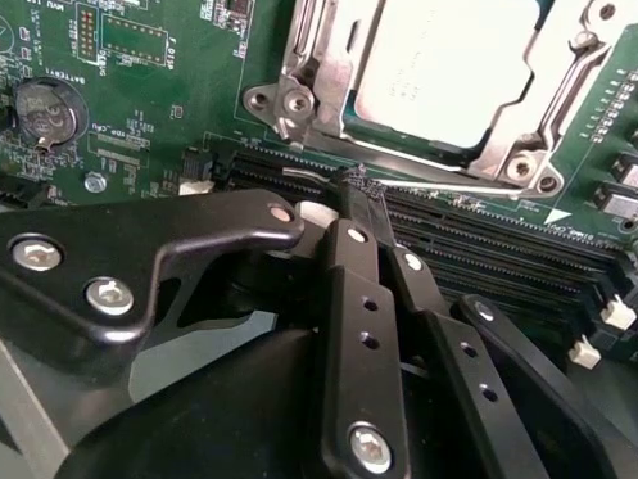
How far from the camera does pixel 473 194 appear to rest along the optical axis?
165 millimetres

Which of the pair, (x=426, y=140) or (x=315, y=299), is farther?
(x=426, y=140)

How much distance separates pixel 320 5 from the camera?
13.3 cm

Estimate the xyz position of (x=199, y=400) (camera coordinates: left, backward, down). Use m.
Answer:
(0.016, -0.069, 0.022)

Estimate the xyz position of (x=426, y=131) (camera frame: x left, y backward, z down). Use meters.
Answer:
(-0.031, -0.147, -0.031)

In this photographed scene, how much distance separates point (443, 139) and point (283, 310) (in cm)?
7.2

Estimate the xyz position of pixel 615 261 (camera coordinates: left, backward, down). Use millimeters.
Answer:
(-99, -170, 7)

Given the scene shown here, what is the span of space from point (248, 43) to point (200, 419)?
11.4 cm

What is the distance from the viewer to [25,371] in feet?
0.222

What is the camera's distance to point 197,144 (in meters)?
0.167

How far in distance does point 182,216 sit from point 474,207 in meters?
0.106

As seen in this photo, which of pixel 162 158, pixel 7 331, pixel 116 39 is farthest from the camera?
pixel 162 158

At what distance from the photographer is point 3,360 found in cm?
6.9

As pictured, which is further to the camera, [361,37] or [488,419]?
[361,37]

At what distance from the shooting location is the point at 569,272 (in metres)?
0.176

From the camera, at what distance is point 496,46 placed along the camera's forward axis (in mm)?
132

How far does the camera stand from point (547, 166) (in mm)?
156

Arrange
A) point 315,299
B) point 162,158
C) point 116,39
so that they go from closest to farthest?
point 315,299 → point 116,39 → point 162,158

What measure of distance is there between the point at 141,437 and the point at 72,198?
150 millimetres

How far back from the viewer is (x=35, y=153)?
177 millimetres

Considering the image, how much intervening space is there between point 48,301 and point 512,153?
131 mm

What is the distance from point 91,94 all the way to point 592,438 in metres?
0.163

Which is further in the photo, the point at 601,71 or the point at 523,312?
the point at 523,312
